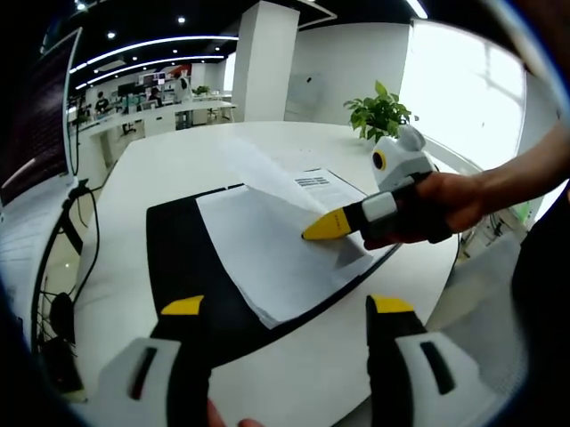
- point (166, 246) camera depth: 24.9 centimeters
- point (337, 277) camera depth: 24.3 centimeters
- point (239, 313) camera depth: 19.3 centimeters
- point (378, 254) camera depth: 28.1 centimeters
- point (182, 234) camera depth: 27.5 centimeters
